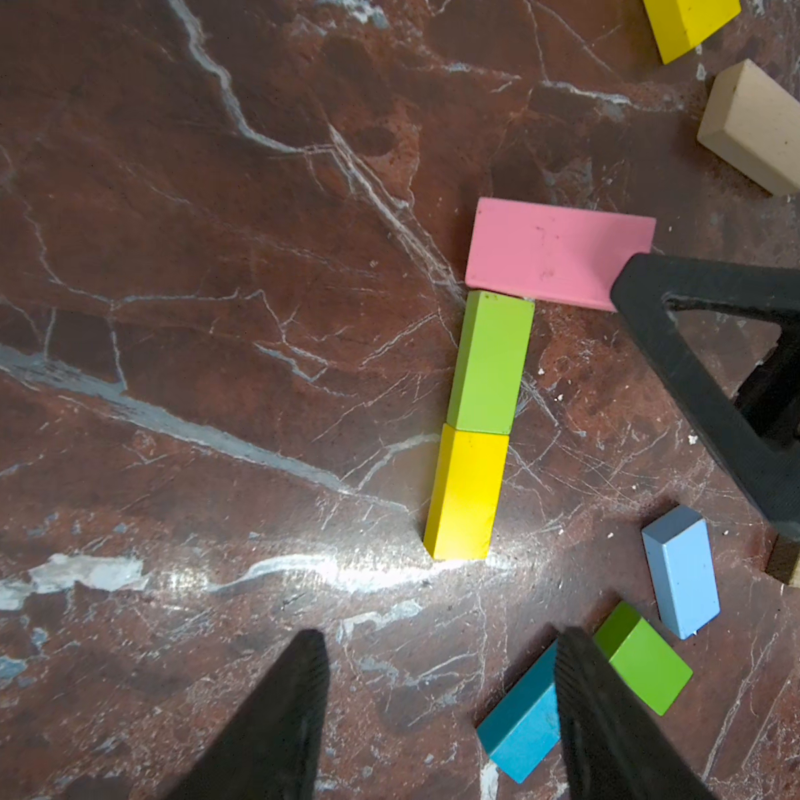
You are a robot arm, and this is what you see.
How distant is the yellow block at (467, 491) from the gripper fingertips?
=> 8.5 cm
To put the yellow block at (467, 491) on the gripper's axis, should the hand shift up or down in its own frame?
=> down
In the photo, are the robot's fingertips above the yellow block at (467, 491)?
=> no
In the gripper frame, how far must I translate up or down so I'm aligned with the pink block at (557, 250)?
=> up by 6.1 cm
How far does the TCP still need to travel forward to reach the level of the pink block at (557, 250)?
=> 9.7 cm
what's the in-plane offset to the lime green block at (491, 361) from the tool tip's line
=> right by 1.9 cm and up by 2.3 cm
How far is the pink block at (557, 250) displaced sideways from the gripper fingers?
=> right by 4.0 cm
